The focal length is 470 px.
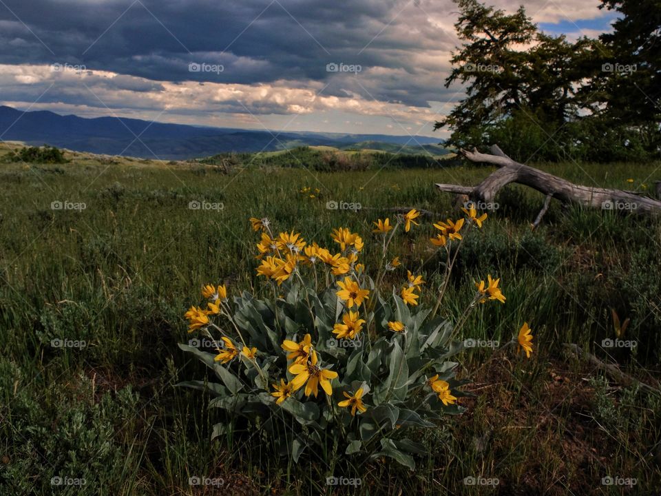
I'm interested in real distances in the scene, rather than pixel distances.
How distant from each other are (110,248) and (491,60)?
24396 mm

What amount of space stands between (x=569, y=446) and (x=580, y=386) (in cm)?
62

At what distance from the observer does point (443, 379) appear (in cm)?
244

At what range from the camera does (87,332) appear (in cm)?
314

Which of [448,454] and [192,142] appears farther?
[192,142]

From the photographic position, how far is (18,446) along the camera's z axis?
2297 millimetres

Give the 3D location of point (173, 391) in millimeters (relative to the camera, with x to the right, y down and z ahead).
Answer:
(-867, 794, 2605)

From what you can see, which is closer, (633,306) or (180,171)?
(633,306)

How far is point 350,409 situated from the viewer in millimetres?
2156

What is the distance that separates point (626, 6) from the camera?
2048 centimetres

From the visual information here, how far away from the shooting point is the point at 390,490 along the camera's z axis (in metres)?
2.17

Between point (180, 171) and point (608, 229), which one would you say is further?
point (180, 171)

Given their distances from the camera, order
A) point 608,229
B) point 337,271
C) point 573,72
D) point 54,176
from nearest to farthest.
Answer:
point 337,271 → point 608,229 → point 54,176 → point 573,72

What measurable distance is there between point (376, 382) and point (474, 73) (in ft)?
81.9

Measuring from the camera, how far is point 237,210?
6543 mm

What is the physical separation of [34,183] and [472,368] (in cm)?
1174

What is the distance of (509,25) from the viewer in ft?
79.4

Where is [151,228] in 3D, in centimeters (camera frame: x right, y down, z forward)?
(-217, -24, 571)

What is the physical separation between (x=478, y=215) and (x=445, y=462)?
167 inches

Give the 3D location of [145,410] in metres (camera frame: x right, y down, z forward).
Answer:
(-1.02, 0.90, 2.60)

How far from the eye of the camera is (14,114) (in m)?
7.27

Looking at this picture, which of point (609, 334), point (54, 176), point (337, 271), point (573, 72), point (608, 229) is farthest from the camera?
point (573, 72)

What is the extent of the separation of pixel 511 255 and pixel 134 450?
3.69m
